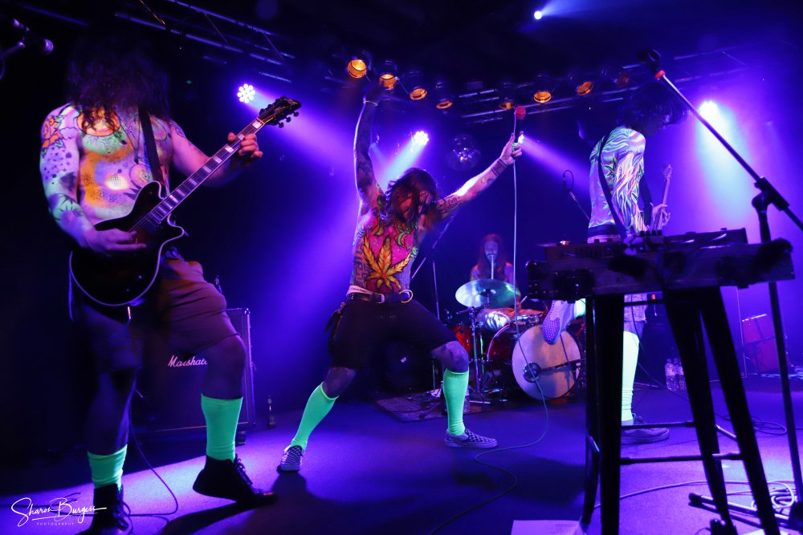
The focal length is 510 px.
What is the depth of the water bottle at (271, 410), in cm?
544.9
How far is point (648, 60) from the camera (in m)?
2.676
